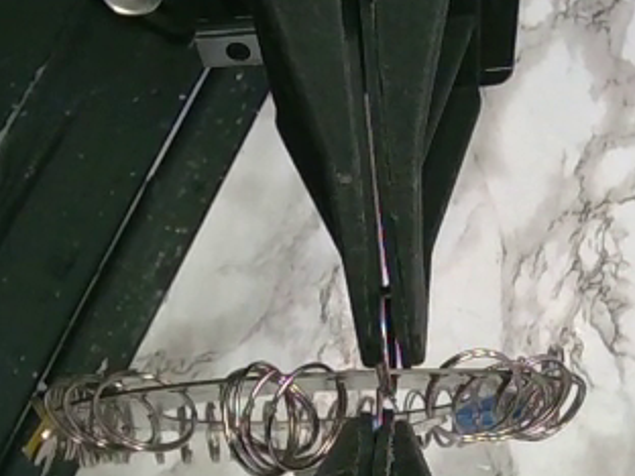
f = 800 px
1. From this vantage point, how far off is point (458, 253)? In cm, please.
41.5 centimetres
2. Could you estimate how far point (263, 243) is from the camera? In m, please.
0.393 metres
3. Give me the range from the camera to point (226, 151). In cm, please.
40.6 centimetres
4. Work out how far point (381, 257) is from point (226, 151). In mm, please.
260 millimetres
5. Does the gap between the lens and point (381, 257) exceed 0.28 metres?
no
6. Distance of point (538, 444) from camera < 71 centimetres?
yes
